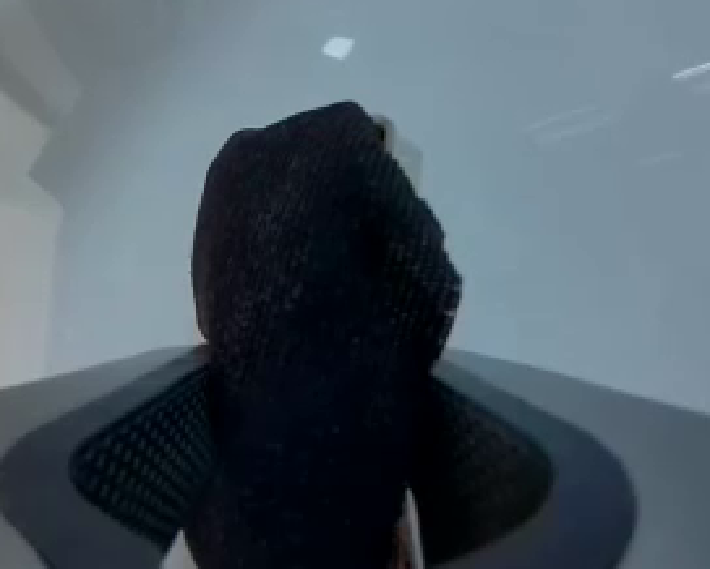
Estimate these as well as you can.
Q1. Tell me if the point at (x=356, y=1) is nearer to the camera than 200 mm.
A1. Yep.

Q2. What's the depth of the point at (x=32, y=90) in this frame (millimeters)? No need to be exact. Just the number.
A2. 142

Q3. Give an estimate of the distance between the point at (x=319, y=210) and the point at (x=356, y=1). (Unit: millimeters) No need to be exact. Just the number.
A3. 89

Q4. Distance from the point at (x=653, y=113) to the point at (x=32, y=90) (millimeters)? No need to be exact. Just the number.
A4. 268

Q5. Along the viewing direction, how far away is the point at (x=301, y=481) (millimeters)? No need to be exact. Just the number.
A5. 98

